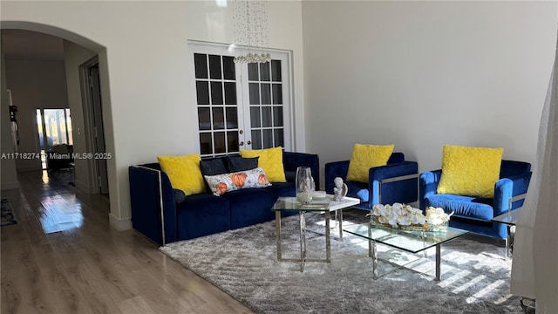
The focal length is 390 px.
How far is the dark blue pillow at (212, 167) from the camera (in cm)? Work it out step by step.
Endpoints: (200, 168), (226, 164)
Real span ~ 31.7 cm
Span in pixels = sqrt((226 - 200)**2 + (168 - 164)**2) = 26 px
Depth = focal length * real span / span in pixels = 390 * 31.7 / 26 = 475.5 cm
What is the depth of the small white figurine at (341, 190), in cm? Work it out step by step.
Endpoints: (339, 176), (339, 200)
Real span ~ 21.3 cm
Span in pixels = 200 - 176 = 24 px
Depth = focal length * real span / span in pixels = 390 * 21.3 / 24 = 346.1 cm
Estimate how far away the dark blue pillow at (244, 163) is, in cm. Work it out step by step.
Endpoints: (227, 164), (258, 162)
Real span ~ 38.1 cm
Span in pixels = sqrt((258 - 227)**2 + (164 - 162)**2) = 31 px
Depth = focal length * real span / span in pixels = 390 * 38.1 / 31 = 479.3 cm
